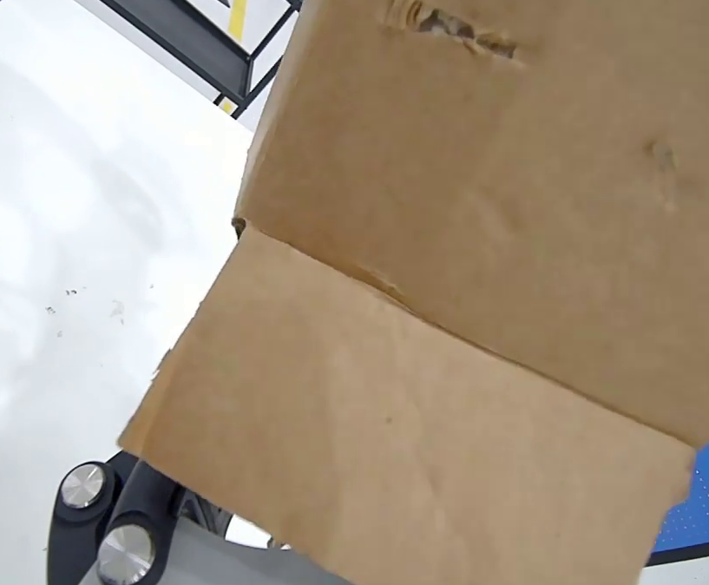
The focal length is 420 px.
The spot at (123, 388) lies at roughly 0.27 meters from the camera.
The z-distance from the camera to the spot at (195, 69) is 1.22 meters.
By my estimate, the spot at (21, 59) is 0.33 meters from the camera.
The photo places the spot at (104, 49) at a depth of 0.42 meters.
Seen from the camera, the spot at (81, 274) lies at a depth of 0.29 meters.
